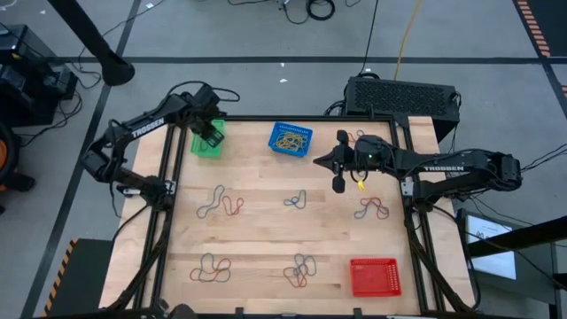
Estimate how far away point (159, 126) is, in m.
0.752
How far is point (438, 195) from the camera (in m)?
0.868
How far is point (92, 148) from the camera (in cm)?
69.4
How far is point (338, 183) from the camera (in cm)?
80.9
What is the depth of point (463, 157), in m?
0.697
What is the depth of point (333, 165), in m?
0.849
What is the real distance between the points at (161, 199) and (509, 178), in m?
0.987
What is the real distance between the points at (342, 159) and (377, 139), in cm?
10.7
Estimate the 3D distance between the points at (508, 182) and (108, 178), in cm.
97.0
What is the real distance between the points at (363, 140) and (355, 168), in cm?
10.7
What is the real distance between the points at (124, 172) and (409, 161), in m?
0.763
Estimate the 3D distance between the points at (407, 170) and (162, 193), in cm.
74.9
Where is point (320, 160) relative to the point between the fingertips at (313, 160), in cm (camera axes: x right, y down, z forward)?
2.0, 0.0, -1.9
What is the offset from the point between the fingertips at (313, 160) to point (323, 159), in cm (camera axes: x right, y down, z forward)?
3.2, -0.3, -1.4
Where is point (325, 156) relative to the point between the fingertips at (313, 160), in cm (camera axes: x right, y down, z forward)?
3.6, -1.4, -2.4
